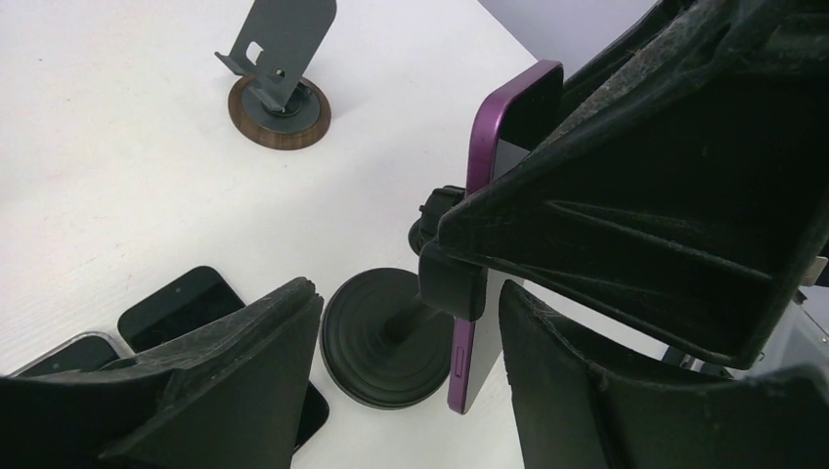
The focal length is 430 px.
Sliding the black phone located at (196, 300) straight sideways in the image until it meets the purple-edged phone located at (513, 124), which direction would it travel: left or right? Right
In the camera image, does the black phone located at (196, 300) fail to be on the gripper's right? Yes
